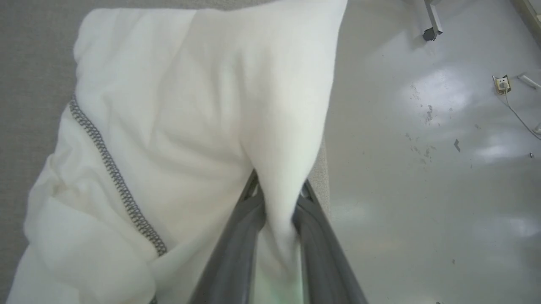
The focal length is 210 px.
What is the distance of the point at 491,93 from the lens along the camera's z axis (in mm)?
1132

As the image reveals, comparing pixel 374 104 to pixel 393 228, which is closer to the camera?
pixel 393 228

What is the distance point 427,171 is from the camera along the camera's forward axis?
2.631ft

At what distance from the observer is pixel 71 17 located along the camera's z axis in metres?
0.14

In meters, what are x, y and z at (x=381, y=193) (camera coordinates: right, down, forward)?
(0.374, 0.142, 0.694)

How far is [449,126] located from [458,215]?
1.271 ft

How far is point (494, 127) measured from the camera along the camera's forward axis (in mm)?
1060

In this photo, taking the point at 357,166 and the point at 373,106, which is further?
the point at 373,106

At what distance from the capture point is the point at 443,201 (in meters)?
0.80

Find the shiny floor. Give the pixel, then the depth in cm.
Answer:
[422,169], 79.2 cm

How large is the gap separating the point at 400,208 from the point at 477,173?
1.815 feet

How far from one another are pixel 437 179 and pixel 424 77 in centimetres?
46.6

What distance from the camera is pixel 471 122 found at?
988mm

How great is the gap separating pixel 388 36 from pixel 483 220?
0.89 metres

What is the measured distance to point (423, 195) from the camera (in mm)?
761

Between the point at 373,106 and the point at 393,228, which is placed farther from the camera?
the point at 373,106

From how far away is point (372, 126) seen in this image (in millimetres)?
748

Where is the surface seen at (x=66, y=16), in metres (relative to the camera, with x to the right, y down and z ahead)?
(-0.146, -0.097, 0.140)
